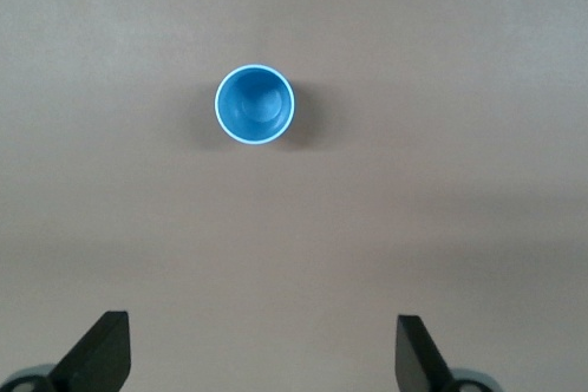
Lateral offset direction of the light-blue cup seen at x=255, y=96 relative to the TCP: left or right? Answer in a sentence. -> To bring the tool in line with the light-blue cup seen at x=255, y=96, nudge it left.
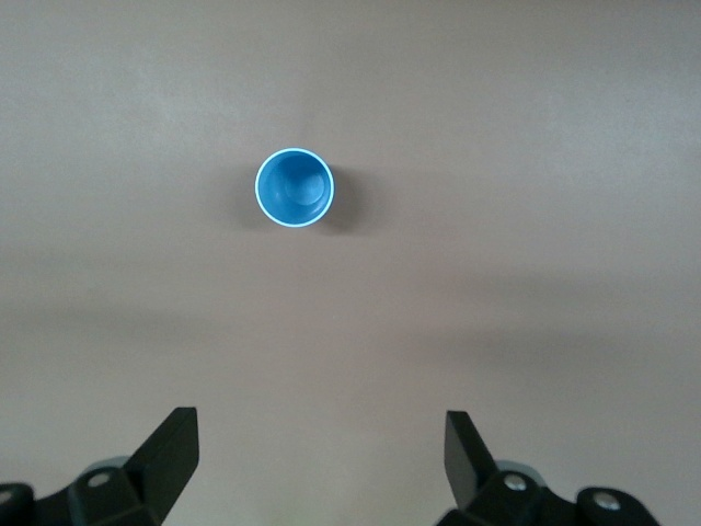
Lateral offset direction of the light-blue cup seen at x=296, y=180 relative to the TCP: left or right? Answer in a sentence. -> To bring the tool in line with the light-blue cup seen at x=296, y=180, nudge it left.
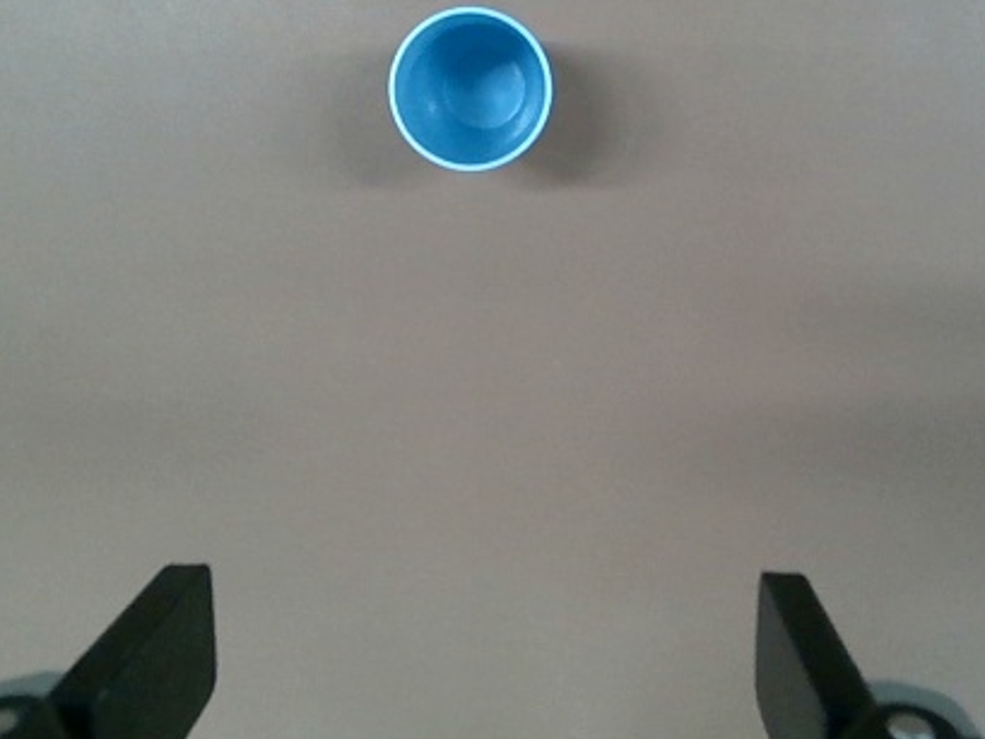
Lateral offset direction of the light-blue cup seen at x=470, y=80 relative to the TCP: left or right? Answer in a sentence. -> To bring the tool in line with the light-blue cup seen at x=470, y=80, nudge it left.
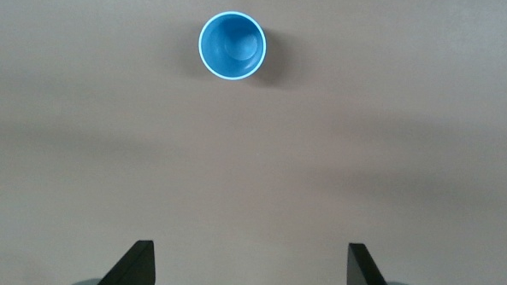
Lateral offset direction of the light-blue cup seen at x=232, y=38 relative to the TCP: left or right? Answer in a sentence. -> To bring the tool in line with the light-blue cup seen at x=232, y=38, nudge it left.
